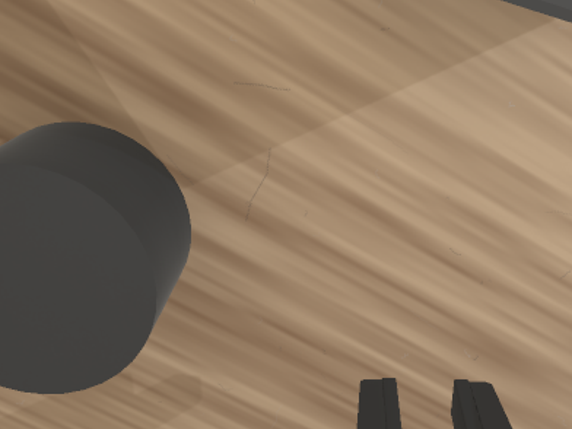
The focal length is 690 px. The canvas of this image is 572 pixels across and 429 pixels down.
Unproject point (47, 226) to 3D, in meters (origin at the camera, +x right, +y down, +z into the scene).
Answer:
(-0.044, 0.002, 0.131)

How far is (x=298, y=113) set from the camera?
151mm

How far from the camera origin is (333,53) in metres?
0.146

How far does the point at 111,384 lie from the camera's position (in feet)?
0.594

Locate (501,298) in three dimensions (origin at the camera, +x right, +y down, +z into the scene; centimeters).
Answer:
(5.2, 2.0, 16.3)

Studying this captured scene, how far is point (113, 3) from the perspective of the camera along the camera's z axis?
5.77 inches

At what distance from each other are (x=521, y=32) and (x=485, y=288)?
5.9 centimetres

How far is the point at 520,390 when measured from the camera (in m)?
0.172

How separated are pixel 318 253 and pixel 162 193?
0.127ft

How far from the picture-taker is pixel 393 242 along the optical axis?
0.160m

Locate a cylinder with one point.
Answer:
(45, 257)

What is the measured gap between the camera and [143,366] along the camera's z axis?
0.178m

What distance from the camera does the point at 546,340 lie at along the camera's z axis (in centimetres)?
16.6
